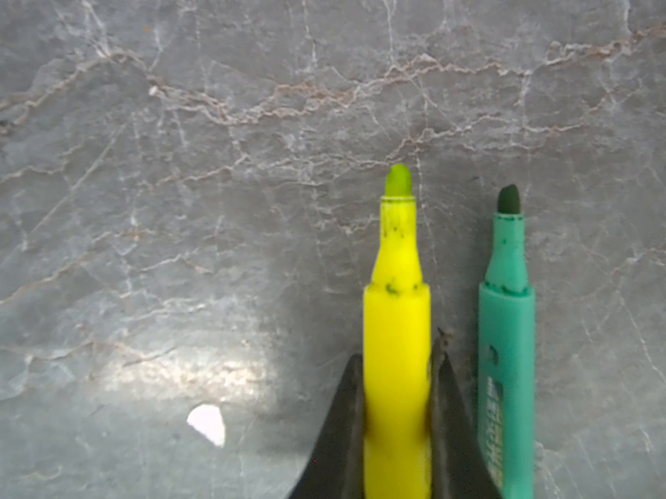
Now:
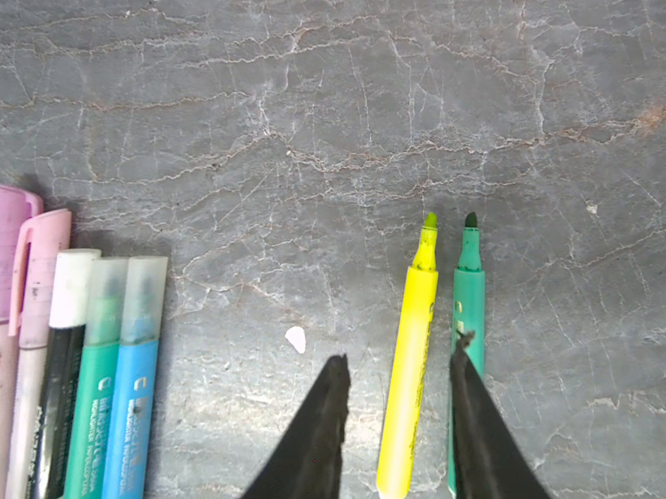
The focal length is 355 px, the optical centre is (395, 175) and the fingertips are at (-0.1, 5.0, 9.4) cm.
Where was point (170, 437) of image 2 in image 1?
out of view
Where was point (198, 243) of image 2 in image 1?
out of view
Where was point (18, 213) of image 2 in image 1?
out of view
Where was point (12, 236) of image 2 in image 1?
out of view
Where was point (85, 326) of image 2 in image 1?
out of view
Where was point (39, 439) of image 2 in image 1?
out of view
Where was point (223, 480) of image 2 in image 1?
out of view
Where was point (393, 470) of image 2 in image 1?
out of view
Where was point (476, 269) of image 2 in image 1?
[522, 290]
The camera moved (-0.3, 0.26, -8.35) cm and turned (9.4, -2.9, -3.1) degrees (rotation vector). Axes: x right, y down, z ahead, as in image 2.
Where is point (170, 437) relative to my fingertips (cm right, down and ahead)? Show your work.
In image 1: out of view, so can't triangulate
Estimated depth ~ 16.6 cm
Right of the camera ~ -10.6 cm
Down from the camera ~ 11.5 cm
Offset = (right, down, depth) - fingertips = (-10.6, 11.5, 16.6) - (-0.1, 5.0, 9.4) = (-10.5, 6.5, 7.2) cm
Would the fingertips close on that exact spot? no
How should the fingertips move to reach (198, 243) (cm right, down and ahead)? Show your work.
In image 1: out of view, so can't triangulate
Estimated depth ~ 17.6 cm
Right of the camera ~ -9.9 cm
Down from the camera ~ 3.2 cm
Offset = (right, down, depth) - fingertips = (-9.9, 3.2, 17.6) - (-0.1, 5.0, 9.4) = (-9.8, -1.8, 8.2) cm
Would the fingertips close on that exact spot? no
